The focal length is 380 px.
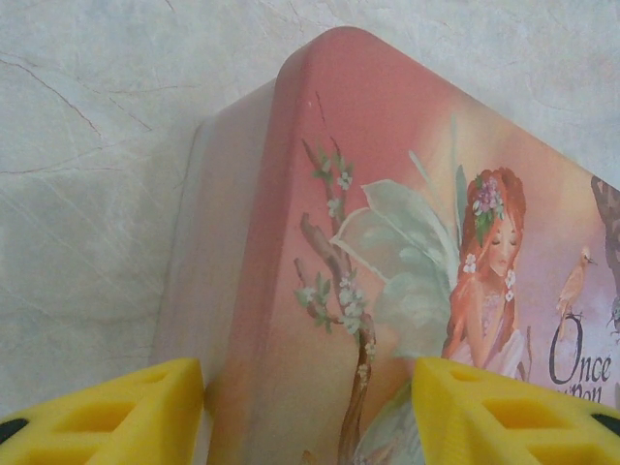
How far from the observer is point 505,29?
10.06 inches

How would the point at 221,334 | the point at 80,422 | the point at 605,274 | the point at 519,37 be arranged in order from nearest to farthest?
the point at 80,422, the point at 221,334, the point at 605,274, the point at 519,37

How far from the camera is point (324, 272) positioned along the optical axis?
0.262 feet

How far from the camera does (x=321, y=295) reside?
7.9 cm

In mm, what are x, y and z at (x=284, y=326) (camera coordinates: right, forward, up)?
(-4, 76, -18)

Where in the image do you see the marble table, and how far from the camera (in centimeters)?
[96,145], 13.0 centimeters

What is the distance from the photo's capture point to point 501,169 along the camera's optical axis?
11.3 centimetres

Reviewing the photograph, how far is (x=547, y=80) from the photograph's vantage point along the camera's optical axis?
29.0 cm

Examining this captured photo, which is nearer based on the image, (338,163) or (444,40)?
(338,163)

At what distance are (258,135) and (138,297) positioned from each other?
8.2 centimetres

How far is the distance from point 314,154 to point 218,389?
0.06 meters

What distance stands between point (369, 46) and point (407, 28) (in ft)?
0.48

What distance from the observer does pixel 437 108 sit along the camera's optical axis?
96 mm

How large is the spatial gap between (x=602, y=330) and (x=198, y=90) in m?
0.19

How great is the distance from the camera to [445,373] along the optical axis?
0.08 metres

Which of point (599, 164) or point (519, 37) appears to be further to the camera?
point (599, 164)

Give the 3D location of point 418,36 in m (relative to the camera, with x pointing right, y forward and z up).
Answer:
(0.063, 0.211, 0.110)

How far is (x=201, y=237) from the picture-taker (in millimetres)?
116
